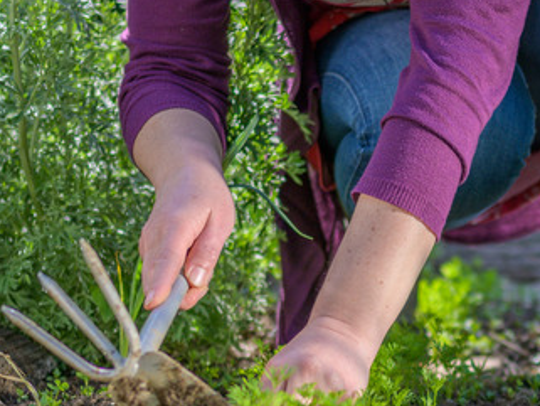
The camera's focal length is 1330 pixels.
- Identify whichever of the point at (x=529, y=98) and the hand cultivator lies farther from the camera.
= point at (x=529, y=98)
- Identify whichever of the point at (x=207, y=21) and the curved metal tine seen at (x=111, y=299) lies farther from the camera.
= point at (x=207, y=21)
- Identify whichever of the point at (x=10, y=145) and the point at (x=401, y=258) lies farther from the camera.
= point at (x=10, y=145)
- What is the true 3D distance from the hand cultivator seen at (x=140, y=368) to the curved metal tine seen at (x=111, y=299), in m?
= 0.07
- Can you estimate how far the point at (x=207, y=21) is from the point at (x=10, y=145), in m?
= 0.26
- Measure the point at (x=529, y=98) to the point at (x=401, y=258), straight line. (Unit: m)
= 0.56
